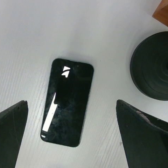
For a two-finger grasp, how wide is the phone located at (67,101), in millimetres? 70
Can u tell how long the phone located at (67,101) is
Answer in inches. 5.7
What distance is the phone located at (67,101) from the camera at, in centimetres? 25.5
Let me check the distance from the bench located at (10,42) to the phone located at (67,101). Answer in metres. 0.141
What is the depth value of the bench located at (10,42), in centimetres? 25.9
